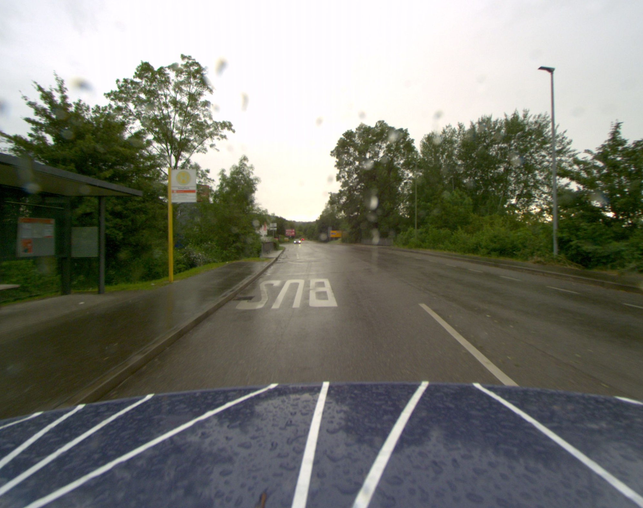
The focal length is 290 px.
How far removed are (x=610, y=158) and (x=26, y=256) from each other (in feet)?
58.5

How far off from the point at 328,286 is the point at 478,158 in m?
33.9

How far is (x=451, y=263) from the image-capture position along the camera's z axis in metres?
15.3

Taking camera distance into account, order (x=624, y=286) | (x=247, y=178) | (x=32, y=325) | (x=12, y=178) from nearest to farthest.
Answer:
(x=12, y=178), (x=32, y=325), (x=624, y=286), (x=247, y=178)

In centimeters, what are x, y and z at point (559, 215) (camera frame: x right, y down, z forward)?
(1074, -175, 1293)

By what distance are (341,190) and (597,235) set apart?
144 ft

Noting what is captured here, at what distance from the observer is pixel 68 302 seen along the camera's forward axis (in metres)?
6.88

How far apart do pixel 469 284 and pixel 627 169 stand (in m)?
7.73

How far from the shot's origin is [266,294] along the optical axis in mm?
8418

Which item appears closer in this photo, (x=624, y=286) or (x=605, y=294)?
(x=605, y=294)

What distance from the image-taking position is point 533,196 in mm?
32536

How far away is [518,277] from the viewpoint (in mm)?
10524

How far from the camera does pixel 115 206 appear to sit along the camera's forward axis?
1054cm

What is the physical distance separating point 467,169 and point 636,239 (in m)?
28.4

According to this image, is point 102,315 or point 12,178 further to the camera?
point 102,315

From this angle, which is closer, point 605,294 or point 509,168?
point 605,294

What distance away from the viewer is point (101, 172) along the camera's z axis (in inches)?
416

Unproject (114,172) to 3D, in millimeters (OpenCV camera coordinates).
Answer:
(-7394, -2930, 10503)

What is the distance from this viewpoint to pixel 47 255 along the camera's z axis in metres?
6.66

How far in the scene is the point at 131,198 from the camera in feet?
21.9

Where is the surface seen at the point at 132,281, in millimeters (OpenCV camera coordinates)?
(-7696, 1091, 12208)

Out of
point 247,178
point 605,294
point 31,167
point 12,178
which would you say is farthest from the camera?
point 247,178

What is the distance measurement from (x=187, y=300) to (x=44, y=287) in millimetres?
4569
